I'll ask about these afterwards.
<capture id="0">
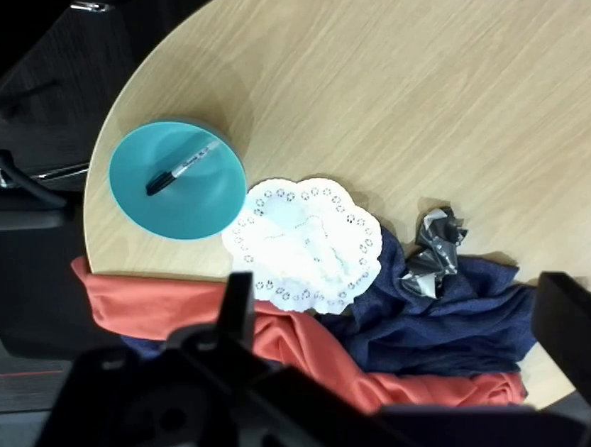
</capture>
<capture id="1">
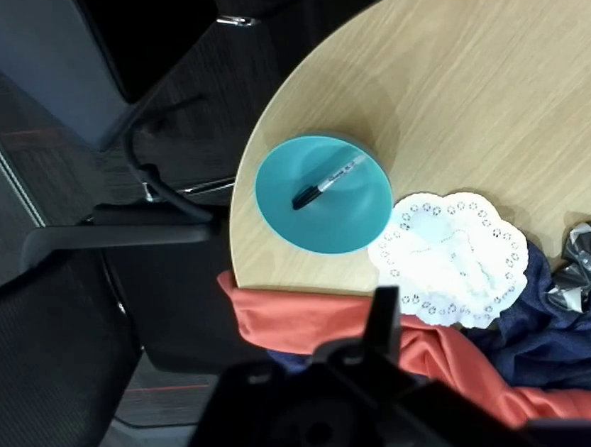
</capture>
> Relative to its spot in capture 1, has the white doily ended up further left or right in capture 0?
Left.
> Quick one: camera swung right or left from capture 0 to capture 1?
Left.
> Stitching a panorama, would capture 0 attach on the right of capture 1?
Yes.
